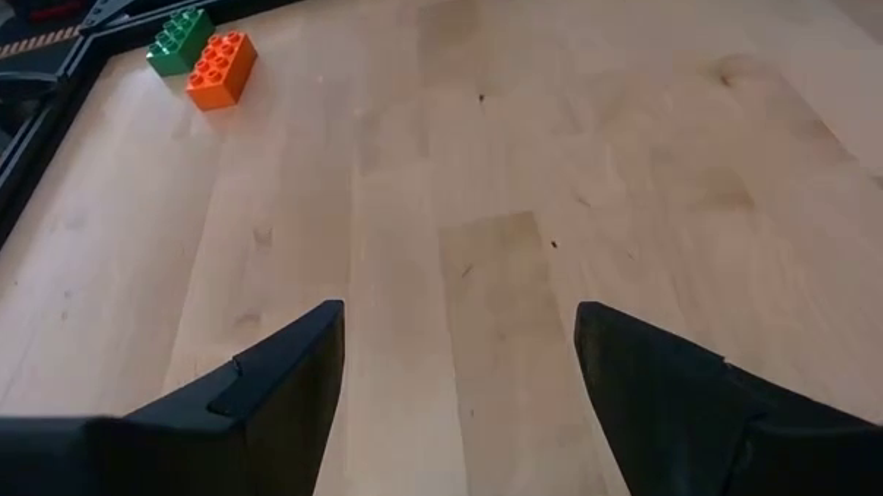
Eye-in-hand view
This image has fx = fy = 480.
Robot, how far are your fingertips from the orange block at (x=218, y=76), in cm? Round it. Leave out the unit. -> 31
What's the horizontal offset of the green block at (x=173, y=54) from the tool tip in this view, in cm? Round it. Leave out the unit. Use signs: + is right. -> -21
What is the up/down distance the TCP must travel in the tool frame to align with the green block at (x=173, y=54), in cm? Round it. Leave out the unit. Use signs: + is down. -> -7
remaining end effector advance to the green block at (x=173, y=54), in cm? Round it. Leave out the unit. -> 32
